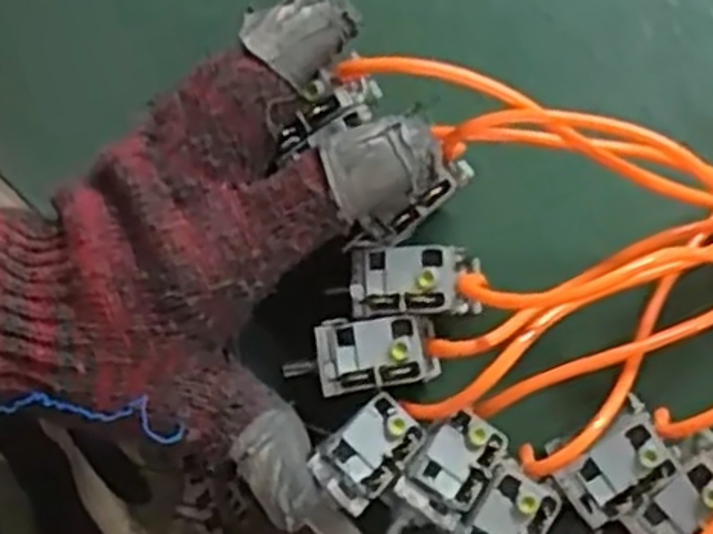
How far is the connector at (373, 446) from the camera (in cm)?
32.2
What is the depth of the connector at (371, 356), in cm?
32.7
